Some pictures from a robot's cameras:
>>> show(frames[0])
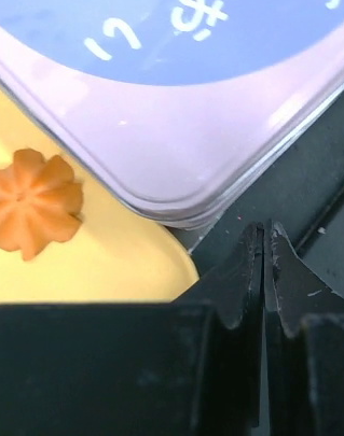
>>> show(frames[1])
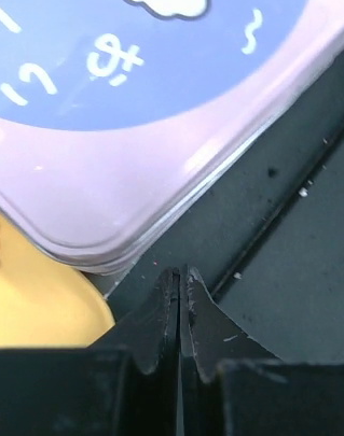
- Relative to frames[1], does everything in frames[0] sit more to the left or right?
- Right
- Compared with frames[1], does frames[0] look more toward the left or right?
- Left
